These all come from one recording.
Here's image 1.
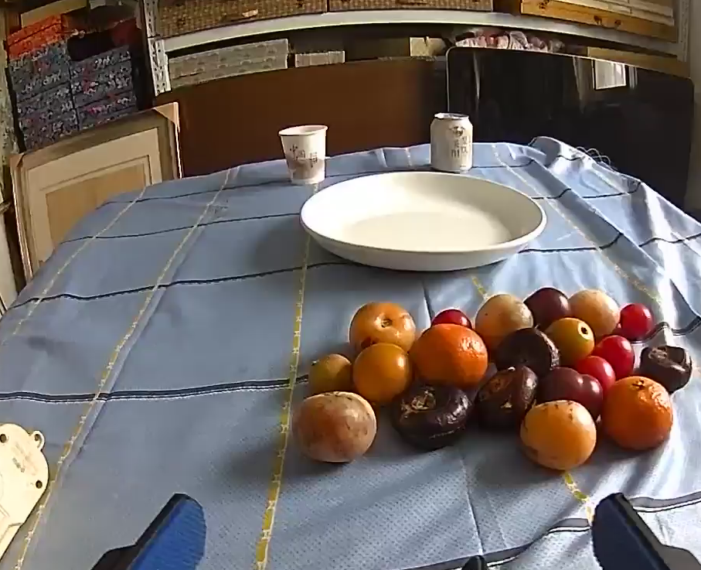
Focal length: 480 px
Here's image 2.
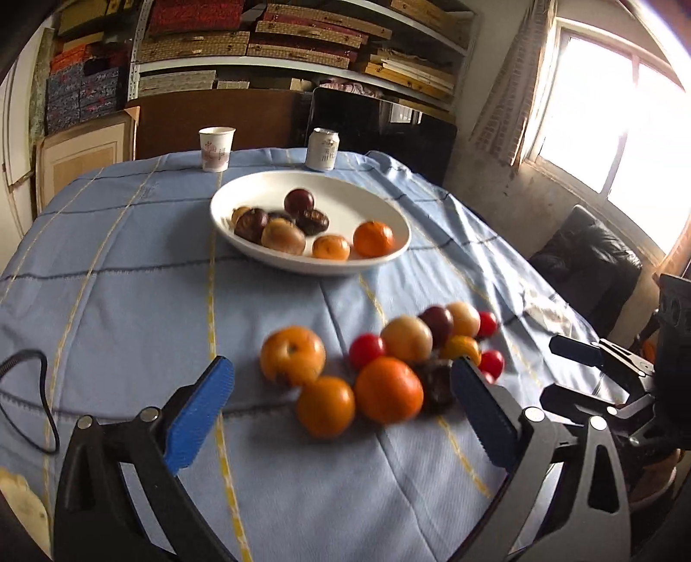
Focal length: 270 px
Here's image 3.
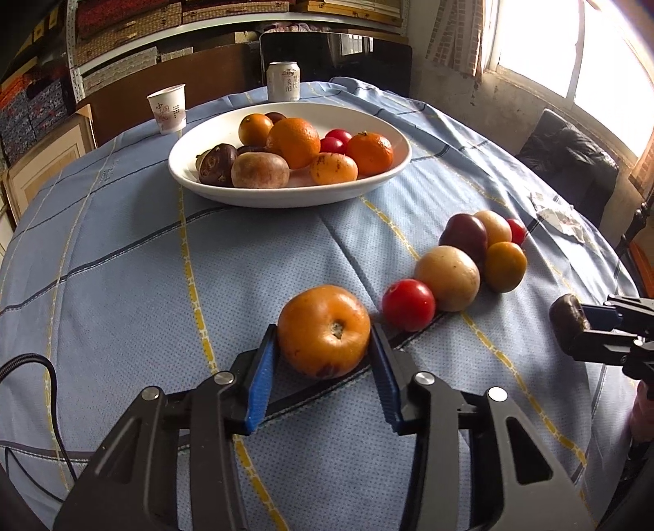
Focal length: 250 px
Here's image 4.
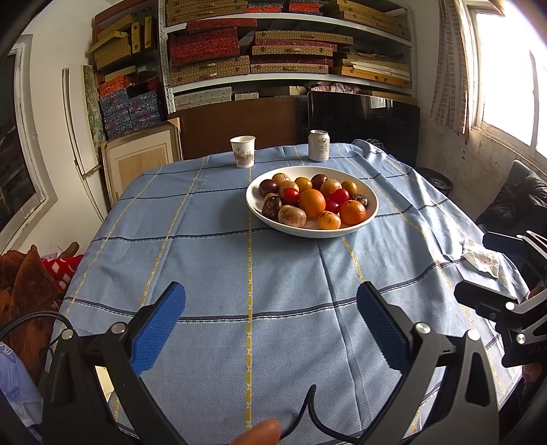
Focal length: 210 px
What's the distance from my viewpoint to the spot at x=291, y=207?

0.327m.

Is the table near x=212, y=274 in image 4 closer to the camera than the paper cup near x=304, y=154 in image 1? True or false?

True.

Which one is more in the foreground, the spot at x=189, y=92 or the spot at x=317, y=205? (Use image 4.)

The spot at x=317, y=205.

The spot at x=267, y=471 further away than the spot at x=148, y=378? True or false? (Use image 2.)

False.

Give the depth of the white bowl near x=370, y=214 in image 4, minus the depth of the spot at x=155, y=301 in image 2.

0.141m.

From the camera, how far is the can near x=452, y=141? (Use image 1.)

0.707m.

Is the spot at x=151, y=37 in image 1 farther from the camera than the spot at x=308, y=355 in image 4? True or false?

True.

